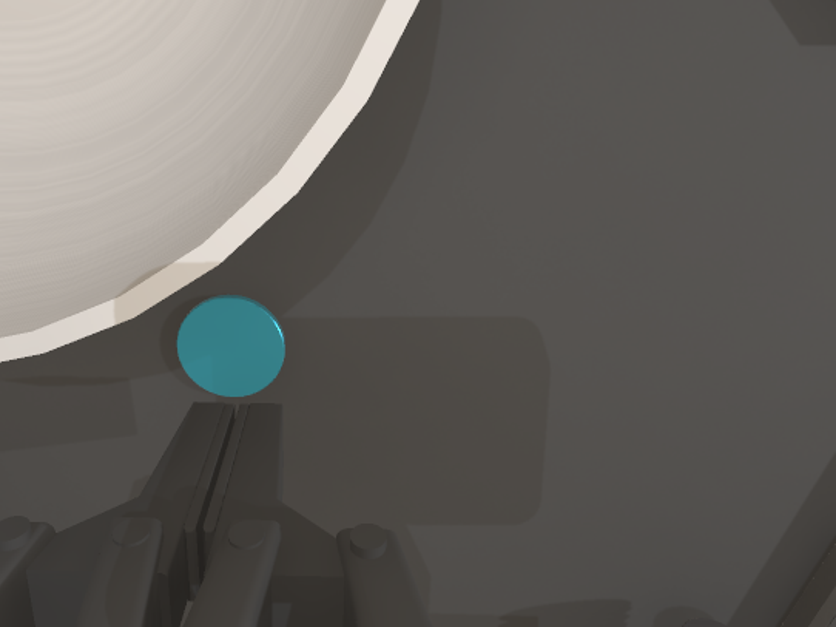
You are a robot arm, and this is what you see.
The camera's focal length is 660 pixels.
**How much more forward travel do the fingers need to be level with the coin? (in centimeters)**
1.4 centimeters

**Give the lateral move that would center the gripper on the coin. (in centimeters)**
Left by 0.3 centimeters

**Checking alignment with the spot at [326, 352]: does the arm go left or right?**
Right

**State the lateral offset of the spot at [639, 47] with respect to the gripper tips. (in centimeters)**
Right by 6.9 centimeters

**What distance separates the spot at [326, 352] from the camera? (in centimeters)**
13.2 centimeters

